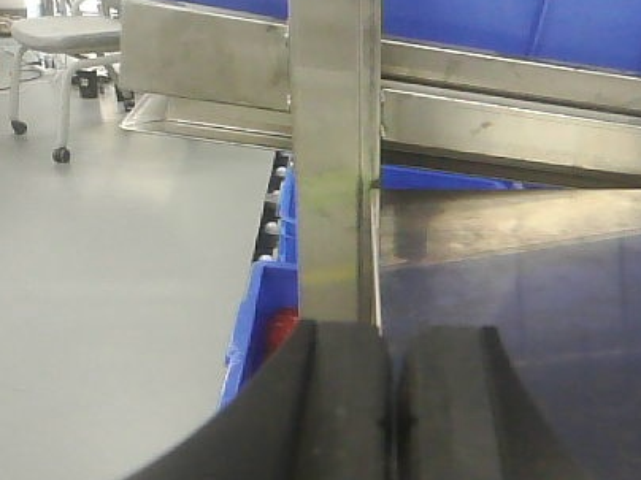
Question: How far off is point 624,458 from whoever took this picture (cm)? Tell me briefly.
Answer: The depth is 30.8cm.

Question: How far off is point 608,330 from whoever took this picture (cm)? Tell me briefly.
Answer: The depth is 37.9cm.

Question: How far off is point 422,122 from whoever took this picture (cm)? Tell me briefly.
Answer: The depth is 56.5cm.

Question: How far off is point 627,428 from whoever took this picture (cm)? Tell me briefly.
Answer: The depth is 31.2cm.

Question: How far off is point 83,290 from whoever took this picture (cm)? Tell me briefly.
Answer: The depth is 217.5cm.

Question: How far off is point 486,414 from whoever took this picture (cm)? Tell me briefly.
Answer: The depth is 9.1cm.

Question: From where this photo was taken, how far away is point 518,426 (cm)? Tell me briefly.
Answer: The depth is 9.0cm.

